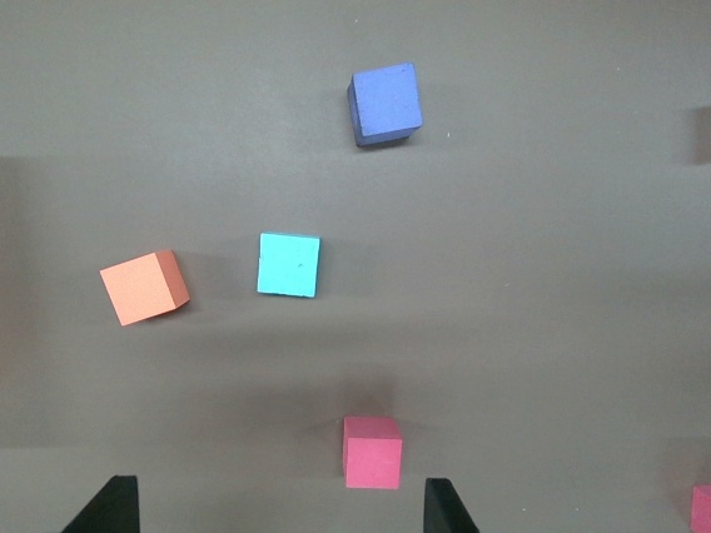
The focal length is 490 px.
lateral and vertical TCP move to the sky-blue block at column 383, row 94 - Right: 7.5cm, then up: 23.5cm.
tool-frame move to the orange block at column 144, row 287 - Left: 15.9cm, then up: 5.3cm, then forward: 32.3cm.
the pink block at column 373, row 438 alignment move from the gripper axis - Right: 7.3cm, then down: 11.1cm.
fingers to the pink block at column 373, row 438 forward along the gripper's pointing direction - 34.7cm.
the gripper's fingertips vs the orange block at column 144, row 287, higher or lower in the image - Lower.
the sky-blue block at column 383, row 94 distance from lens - 45.6cm.
